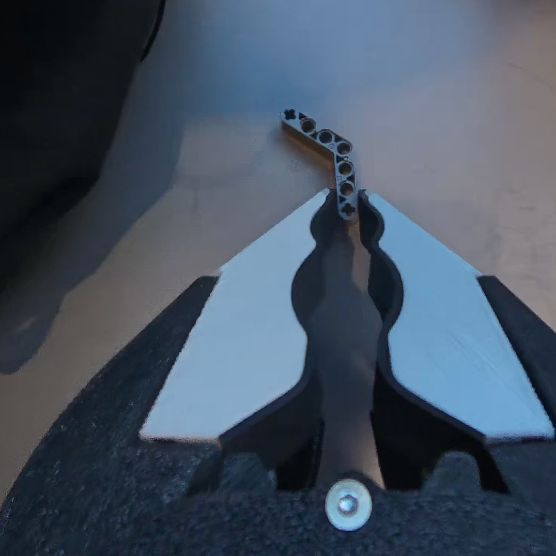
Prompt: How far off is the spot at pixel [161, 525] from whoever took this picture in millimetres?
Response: Approximately 56 mm.

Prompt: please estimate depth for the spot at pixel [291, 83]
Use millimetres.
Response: Approximately 163 mm.

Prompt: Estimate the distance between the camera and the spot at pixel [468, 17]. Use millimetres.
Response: That's 156 mm.

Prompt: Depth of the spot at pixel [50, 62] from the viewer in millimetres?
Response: I'd say 132 mm.

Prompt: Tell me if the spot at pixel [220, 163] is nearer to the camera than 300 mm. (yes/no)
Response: Yes.

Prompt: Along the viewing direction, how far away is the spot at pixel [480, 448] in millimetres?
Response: The camera is 61 mm from the spot at pixel [480, 448].

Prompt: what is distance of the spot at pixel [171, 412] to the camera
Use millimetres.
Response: It's 73 mm away.

